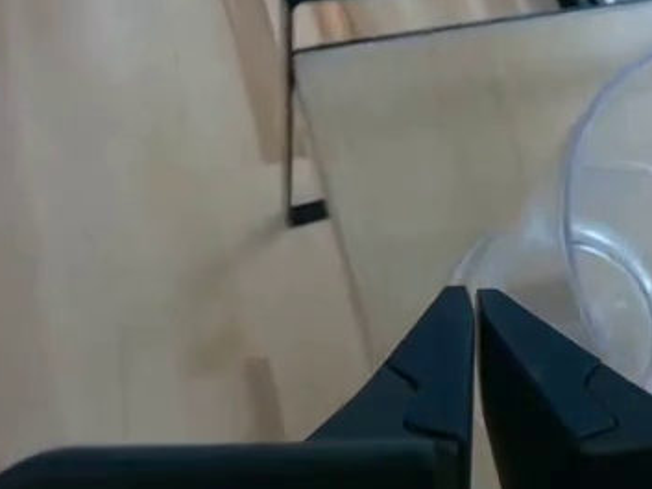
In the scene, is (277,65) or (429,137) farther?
(277,65)

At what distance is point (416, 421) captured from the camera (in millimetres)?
61

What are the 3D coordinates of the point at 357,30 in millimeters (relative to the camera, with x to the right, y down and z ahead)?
(19, -126, 350)

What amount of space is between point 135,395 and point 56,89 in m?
0.161

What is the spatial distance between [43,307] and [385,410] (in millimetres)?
271

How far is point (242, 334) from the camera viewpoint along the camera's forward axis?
11.81 inches

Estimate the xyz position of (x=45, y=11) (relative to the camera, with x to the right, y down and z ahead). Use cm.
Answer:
(-14.7, -12.5, 34.2)

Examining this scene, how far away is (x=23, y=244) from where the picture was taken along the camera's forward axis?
30.8cm

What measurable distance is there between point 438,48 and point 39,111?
0.753 feet

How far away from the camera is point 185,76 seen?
1.104ft

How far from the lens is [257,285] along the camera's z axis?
30.7 centimetres

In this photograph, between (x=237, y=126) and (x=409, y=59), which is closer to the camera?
(x=409, y=59)

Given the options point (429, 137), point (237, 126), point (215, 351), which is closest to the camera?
point (429, 137)

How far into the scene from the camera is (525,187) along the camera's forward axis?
0.169 metres

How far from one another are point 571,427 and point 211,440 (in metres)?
0.247

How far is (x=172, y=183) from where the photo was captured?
31.9cm

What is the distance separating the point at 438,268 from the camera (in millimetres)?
161

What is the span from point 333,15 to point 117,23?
0.386 feet

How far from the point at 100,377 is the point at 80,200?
0.282ft

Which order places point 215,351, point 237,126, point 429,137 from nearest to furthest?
point 429,137 < point 215,351 < point 237,126

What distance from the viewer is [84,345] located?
0.296 meters

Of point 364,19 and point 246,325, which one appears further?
point 364,19

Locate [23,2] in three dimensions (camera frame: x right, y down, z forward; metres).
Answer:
(-0.159, -0.129, 0.343)
